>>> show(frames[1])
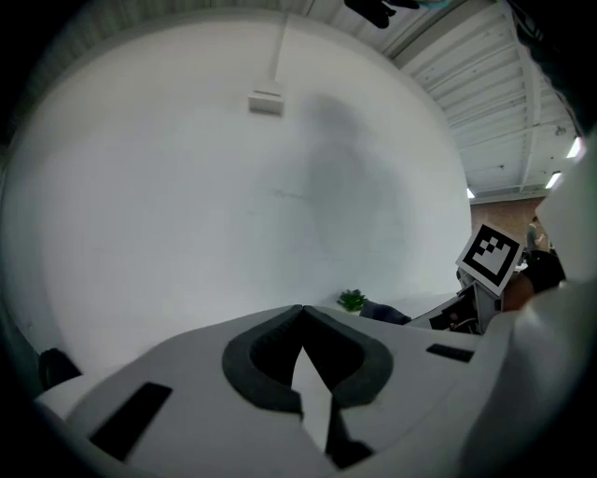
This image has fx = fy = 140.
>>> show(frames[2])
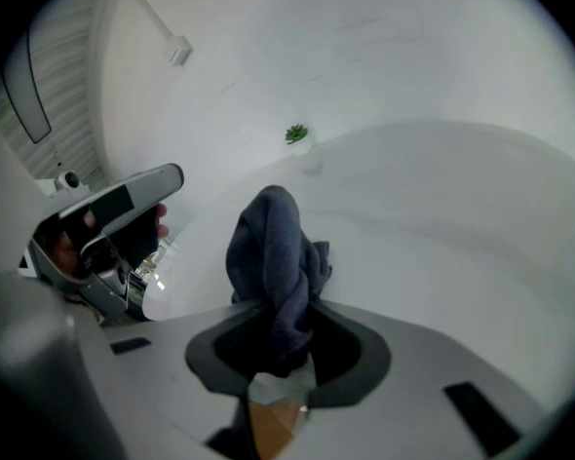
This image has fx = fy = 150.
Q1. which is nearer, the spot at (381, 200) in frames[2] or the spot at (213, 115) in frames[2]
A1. The spot at (381, 200) in frames[2].

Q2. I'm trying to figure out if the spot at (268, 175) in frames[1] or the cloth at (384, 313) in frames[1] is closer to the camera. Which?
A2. The cloth at (384, 313) in frames[1].

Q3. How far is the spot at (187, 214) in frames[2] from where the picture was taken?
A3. 121.0 centimetres.

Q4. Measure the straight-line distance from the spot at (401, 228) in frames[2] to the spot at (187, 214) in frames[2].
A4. 150.1 centimetres.

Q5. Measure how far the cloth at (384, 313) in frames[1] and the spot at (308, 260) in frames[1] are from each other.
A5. 18.9 centimetres.

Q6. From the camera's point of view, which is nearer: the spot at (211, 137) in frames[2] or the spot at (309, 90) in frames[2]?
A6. The spot at (309, 90) in frames[2].

